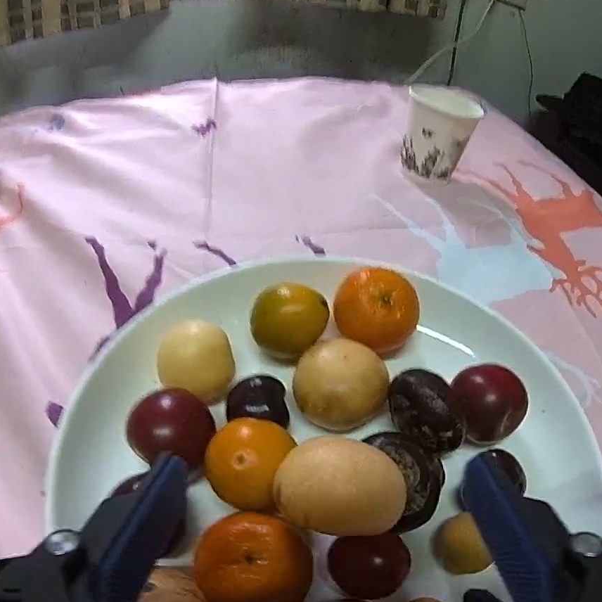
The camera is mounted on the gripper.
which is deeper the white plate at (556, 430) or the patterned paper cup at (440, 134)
The patterned paper cup
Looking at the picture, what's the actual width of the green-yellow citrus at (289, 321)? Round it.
Roughly 4 centimeters
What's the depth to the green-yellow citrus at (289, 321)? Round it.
Roughly 21 centimeters
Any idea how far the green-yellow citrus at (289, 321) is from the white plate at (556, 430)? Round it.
Roughly 15 centimeters
